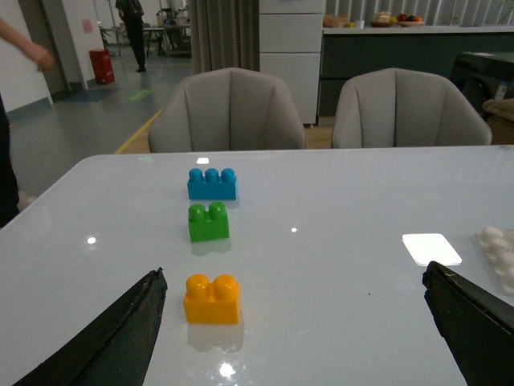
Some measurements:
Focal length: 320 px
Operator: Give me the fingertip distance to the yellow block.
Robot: About 288 millimetres
